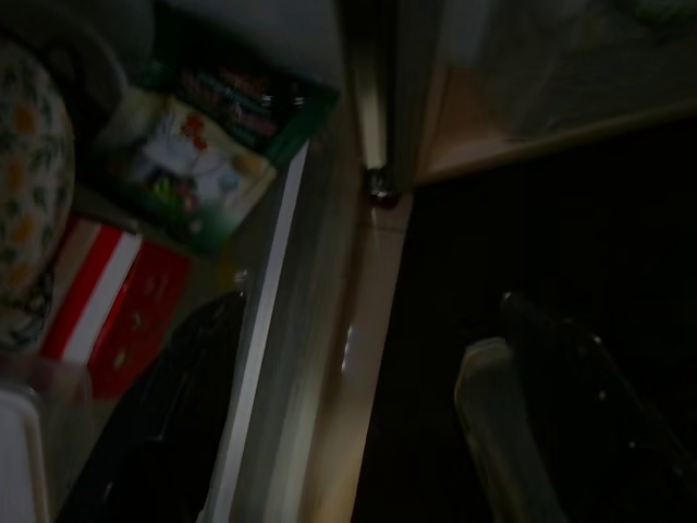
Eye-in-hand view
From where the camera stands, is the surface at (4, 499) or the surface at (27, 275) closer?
the surface at (4, 499)
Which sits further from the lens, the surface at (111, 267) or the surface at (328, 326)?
the surface at (328, 326)
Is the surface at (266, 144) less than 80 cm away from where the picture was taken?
yes
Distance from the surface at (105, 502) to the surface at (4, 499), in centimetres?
about 20.0 cm
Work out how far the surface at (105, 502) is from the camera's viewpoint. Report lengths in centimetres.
about 5.9 cm
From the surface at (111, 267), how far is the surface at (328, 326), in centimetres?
about 31.5 cm
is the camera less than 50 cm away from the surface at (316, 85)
yes
